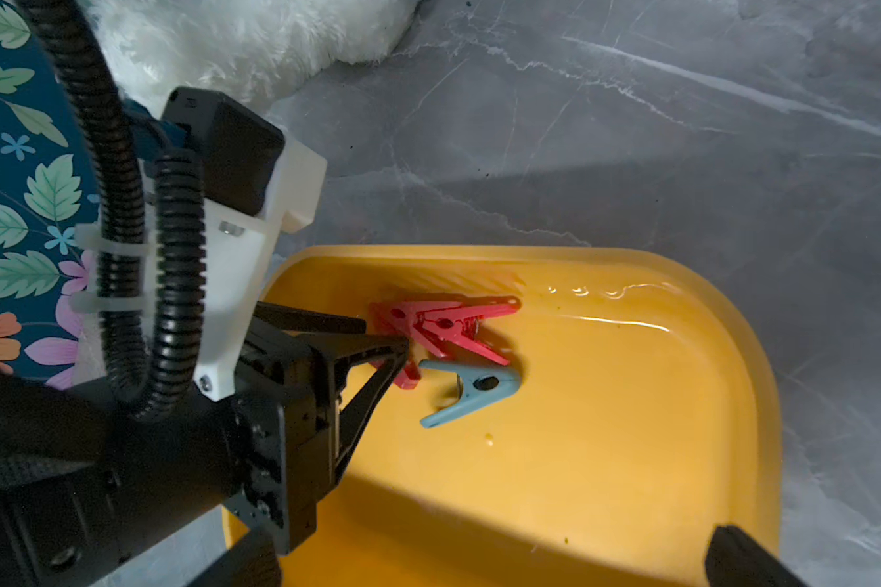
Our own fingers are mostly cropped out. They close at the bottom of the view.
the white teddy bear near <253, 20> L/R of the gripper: left
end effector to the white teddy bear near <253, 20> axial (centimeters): 19.6
